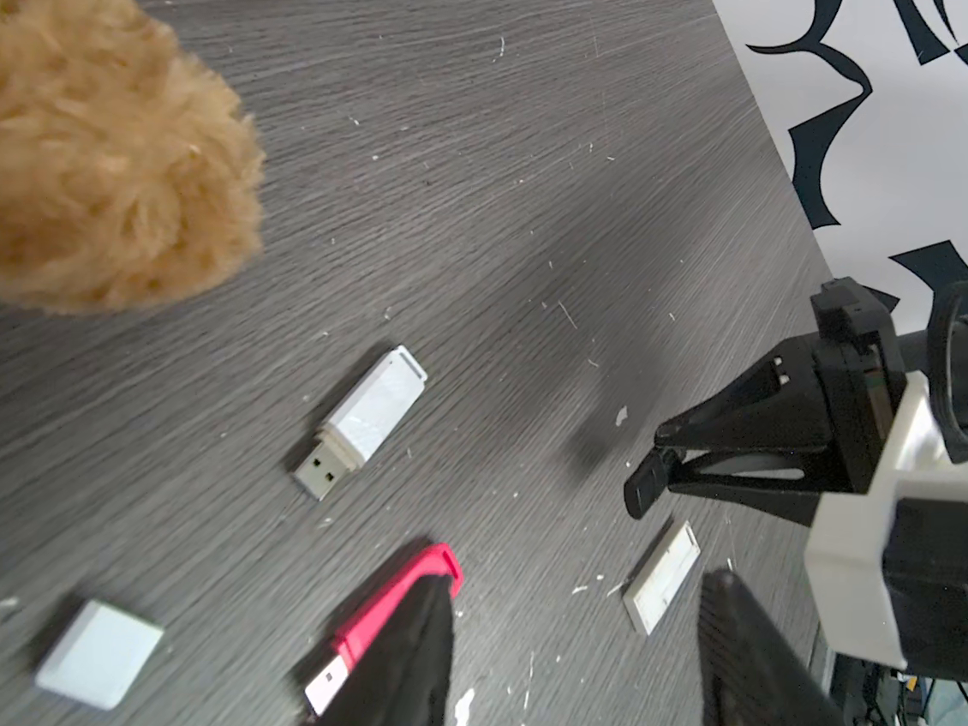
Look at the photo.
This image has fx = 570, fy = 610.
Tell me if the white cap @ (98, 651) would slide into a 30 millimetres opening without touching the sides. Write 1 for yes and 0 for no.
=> 1
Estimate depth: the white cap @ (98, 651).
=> 131 millimetres.
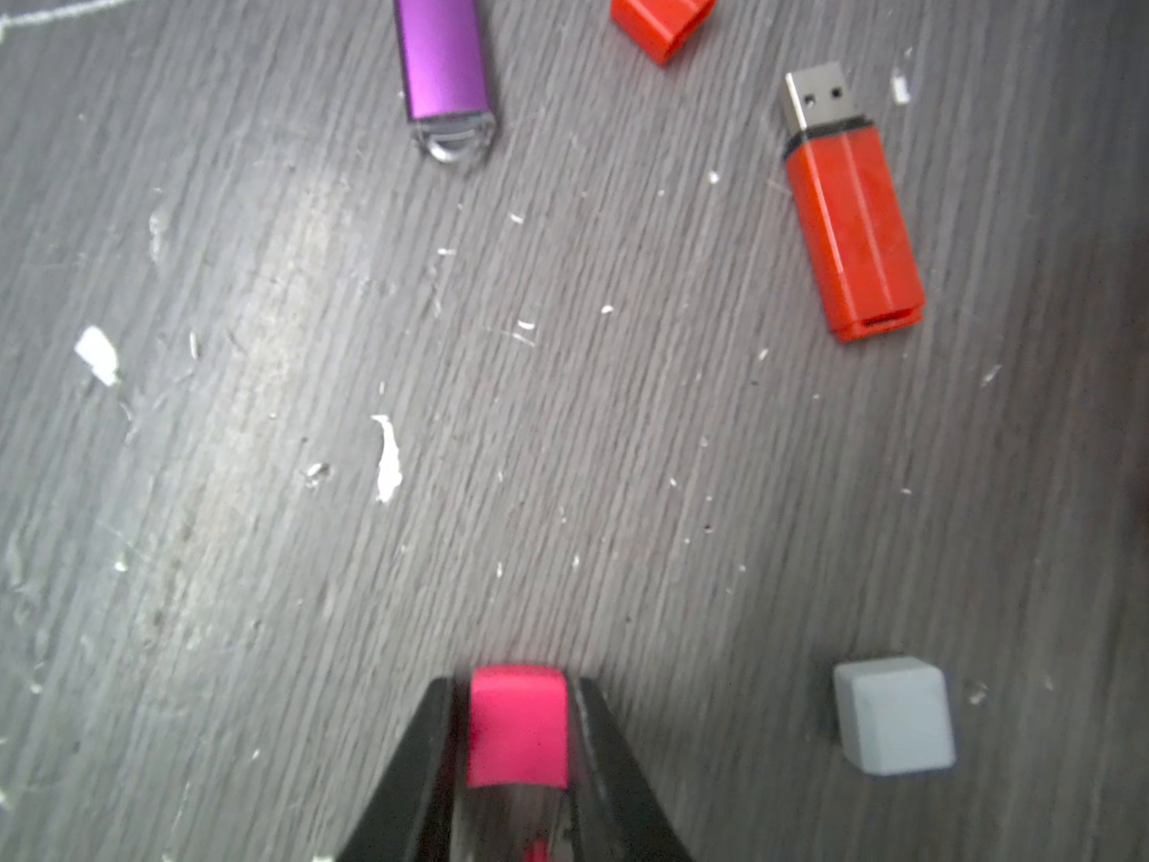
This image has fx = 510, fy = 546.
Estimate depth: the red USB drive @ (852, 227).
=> 101 millimetres.
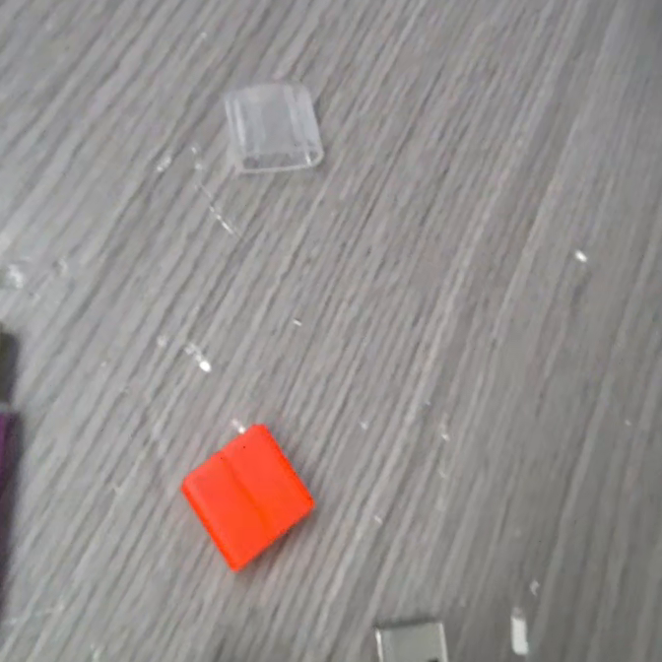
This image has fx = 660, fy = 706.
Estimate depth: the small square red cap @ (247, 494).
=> 107 millimetres.
